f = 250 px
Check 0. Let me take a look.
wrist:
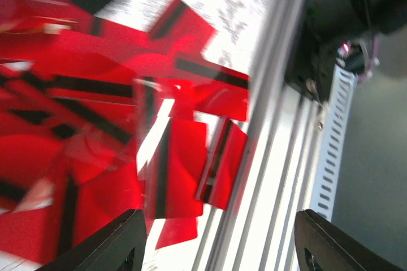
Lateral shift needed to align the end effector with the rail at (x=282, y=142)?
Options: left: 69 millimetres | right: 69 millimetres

right: 69 millimetres

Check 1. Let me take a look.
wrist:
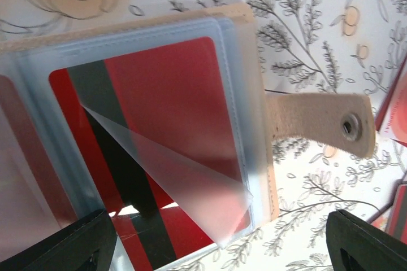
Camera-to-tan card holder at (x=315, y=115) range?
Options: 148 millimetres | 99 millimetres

99 millimetres

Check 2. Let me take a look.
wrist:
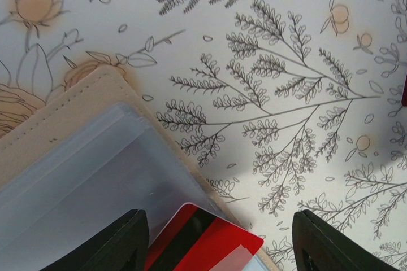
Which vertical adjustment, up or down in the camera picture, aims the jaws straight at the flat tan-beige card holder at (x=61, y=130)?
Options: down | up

up

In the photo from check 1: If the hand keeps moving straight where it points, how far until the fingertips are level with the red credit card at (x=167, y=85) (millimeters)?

12 millimetres.

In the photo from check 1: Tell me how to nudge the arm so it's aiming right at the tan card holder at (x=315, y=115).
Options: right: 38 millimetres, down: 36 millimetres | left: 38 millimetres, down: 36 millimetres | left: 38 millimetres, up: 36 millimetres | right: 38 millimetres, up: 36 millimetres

right: 38 millimetres, up: 36 millimetres

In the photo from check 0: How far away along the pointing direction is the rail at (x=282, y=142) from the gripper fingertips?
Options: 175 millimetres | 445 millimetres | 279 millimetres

175 millimetres

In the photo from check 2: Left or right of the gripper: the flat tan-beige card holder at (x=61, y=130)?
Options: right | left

left

